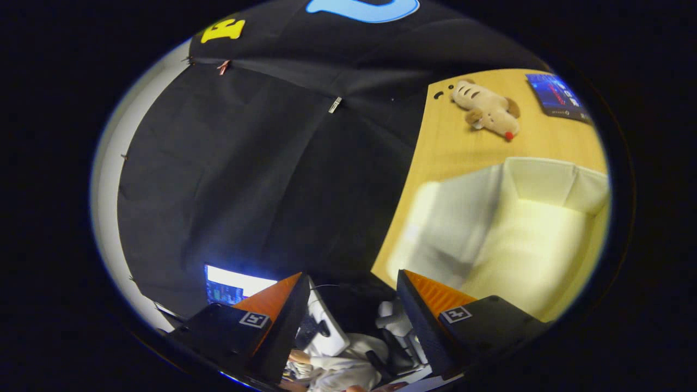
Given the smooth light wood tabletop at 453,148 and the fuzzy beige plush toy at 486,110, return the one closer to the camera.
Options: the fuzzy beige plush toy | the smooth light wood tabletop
the fuzzy beige plush toy
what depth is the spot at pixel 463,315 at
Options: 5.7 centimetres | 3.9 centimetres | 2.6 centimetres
5.7 centimetres
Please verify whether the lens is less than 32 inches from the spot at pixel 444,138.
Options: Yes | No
Yes
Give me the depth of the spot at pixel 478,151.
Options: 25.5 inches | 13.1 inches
13.1 inches
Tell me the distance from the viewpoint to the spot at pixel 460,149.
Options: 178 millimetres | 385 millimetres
385 millimetres
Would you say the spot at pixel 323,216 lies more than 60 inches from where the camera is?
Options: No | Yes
No
